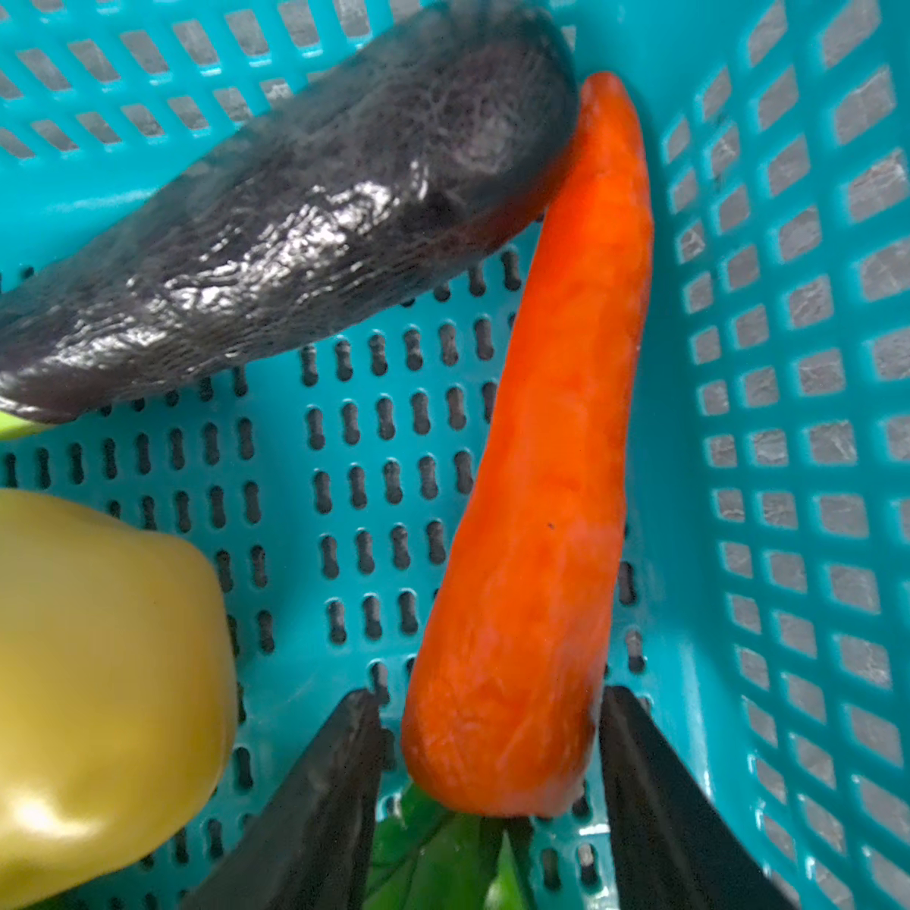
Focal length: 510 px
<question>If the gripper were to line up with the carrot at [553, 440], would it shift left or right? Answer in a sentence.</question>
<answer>With the gripper as reference, the carrot at [553, 440] sits to the right.</answer>
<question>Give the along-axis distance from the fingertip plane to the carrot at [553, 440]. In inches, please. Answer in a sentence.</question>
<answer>Looking down the gripper's axis, the fingertips are behind the carrot at [553, 440] by 0.8 inches.</answer>
